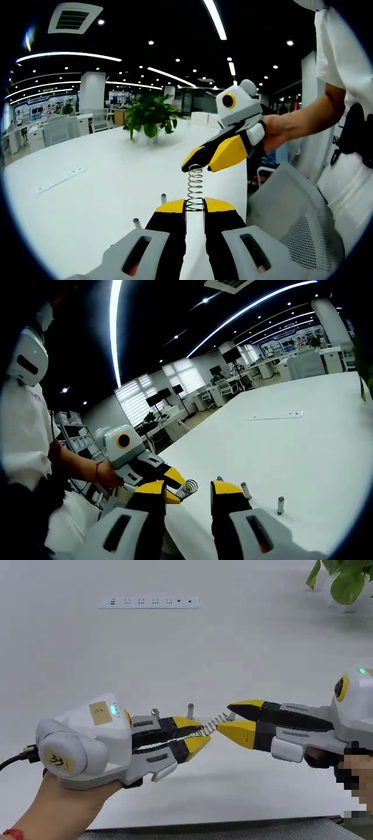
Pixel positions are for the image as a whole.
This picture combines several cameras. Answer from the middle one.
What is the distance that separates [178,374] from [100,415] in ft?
12.487

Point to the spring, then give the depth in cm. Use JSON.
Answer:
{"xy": [187, 488], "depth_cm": 11.6}

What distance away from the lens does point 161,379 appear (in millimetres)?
4937

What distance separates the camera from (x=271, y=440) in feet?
1.149

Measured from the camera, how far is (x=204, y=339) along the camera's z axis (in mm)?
4119

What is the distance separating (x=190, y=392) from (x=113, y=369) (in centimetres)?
359.3

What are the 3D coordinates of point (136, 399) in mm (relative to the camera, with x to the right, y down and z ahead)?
(-2076, -969, 4466)

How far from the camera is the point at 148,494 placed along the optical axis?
0.258 ft

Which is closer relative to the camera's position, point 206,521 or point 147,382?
point 206,521

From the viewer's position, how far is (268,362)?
3850 millimetres

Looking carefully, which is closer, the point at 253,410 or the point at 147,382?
the point at 253,410

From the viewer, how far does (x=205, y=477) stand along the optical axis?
38.3cm

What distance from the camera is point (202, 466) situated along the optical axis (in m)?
0.450

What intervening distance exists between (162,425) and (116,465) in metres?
2.144

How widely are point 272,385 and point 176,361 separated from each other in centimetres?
531.0

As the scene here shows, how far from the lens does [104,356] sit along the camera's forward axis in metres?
2.234

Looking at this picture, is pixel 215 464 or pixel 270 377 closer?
pixel 215 464

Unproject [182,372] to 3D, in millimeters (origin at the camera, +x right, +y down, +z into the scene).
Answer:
(-306, -2430, 5376)
